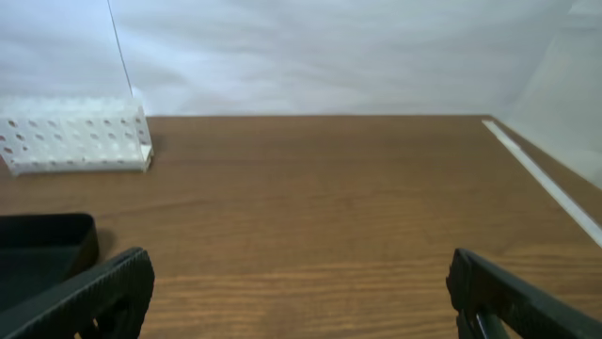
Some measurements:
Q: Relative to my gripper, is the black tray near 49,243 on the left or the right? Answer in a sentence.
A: Relative to the gripper, the black tray near 49,243 is on the left.
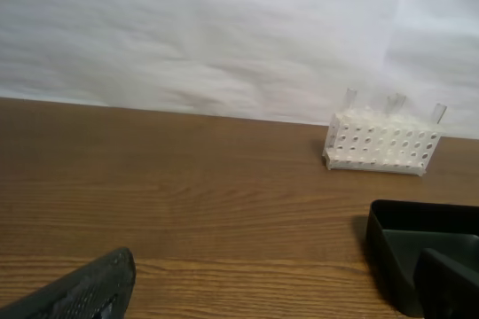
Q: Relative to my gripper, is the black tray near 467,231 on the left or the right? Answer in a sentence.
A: Relative to the gripper, the black tray near 467,231 is on the right.
